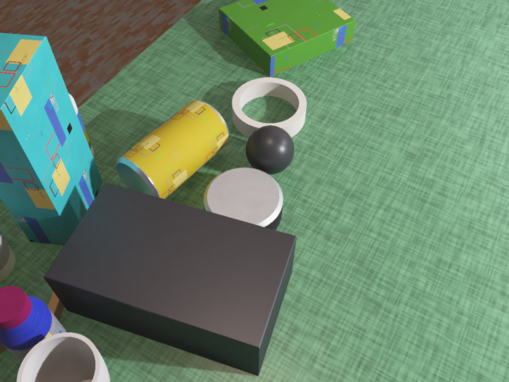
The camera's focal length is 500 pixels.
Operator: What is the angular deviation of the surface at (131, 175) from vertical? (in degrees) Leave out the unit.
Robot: 0
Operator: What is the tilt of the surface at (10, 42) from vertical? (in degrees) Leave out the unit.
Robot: 90
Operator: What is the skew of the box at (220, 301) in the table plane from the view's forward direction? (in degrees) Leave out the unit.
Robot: 72
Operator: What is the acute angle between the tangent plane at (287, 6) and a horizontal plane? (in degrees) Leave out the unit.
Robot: 0
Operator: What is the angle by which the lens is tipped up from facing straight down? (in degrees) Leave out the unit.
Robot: 37
